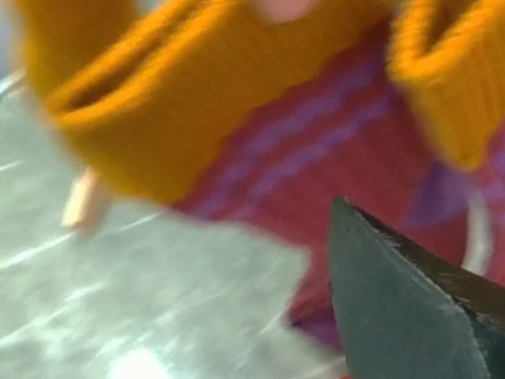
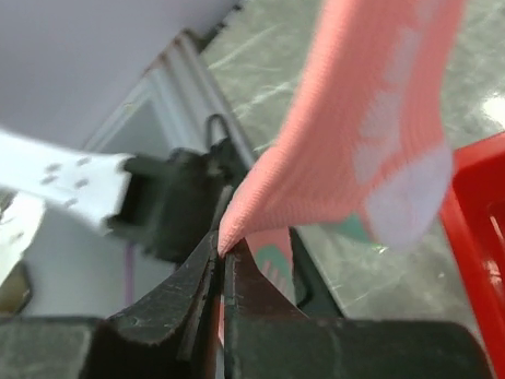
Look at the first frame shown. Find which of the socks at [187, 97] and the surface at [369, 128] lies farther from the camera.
The surface at [369, 128].
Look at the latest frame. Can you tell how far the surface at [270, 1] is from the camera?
49.9cm.
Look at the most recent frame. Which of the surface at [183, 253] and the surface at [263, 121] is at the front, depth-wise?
The surface at [183, 253].
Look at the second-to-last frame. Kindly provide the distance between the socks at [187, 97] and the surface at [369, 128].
5.8cm.
